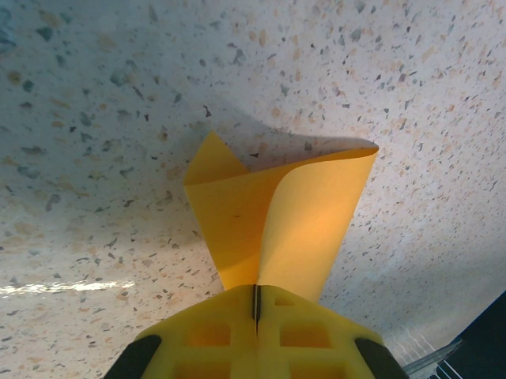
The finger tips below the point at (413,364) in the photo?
No.
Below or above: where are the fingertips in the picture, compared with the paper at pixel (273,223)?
Below.
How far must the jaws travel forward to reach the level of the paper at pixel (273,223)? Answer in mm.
25mm.
